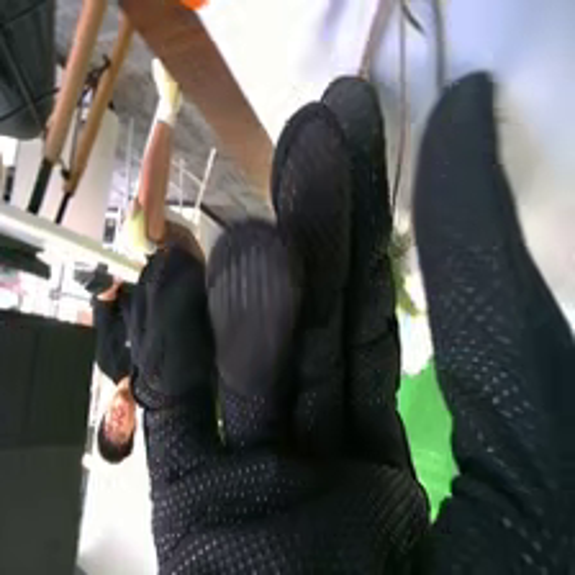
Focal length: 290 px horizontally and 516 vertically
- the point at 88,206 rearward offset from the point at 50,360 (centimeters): 124.8
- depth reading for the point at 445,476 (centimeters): 113.3
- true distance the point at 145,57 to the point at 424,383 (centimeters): 177.1
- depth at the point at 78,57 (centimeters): 59.4
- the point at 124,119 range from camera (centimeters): 213.5
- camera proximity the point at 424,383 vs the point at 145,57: point at 424,383
